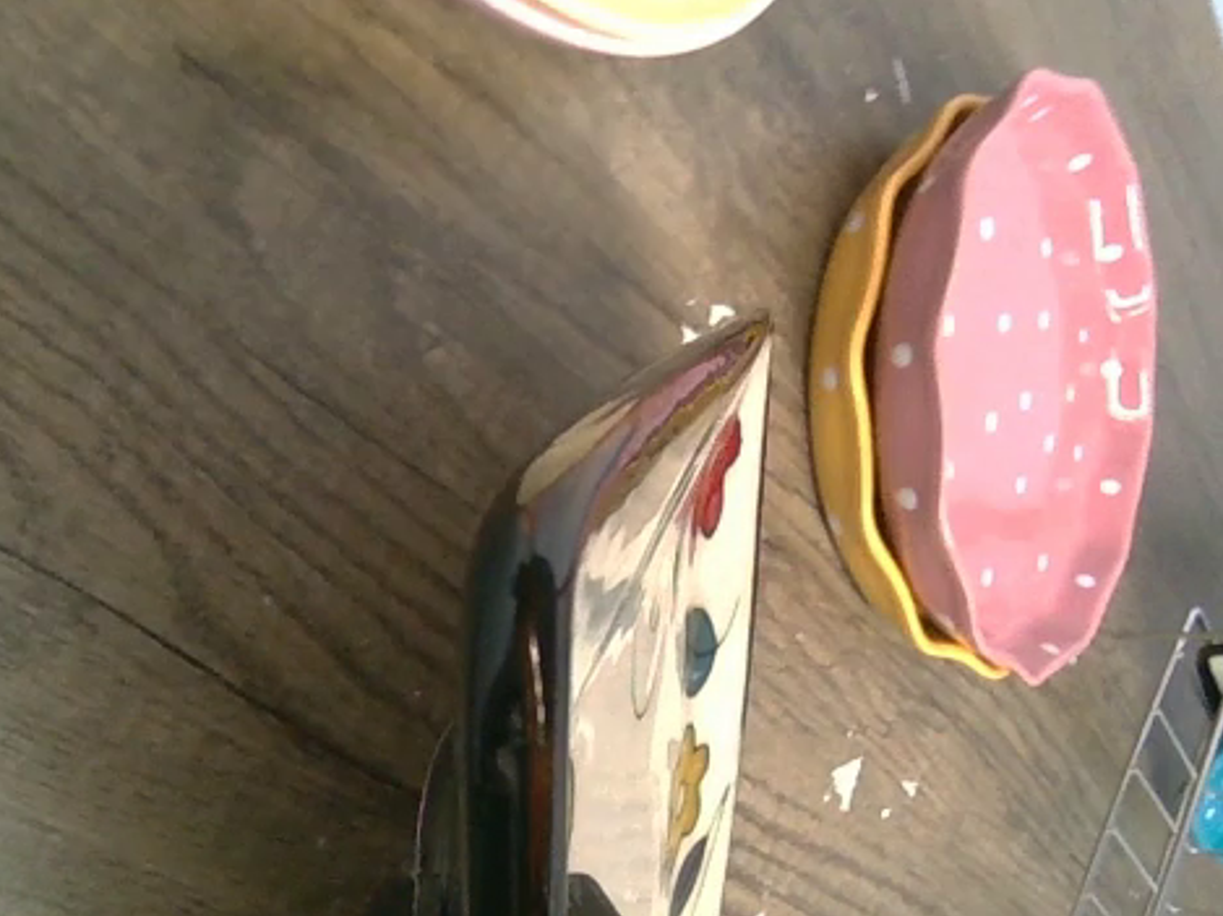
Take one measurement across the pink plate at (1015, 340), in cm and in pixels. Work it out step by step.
Actual size: about 18.0 cm
Edges: (1014, 90), (1014, 669)
Size in the image = 669 - 90 = 579 px
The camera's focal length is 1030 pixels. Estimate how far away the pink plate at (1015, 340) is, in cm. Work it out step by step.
Depth = focal length * actual size / size in the image = 1030 * 18.0 / 579 = 32.0 cm
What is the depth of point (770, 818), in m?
0.324
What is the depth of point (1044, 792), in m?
0.443
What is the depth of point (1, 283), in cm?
17.8
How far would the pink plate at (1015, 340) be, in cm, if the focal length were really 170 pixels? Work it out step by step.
Depth = focal length * actual size / size in the image = 170 * 18.0 / 579 = 5.3 cm
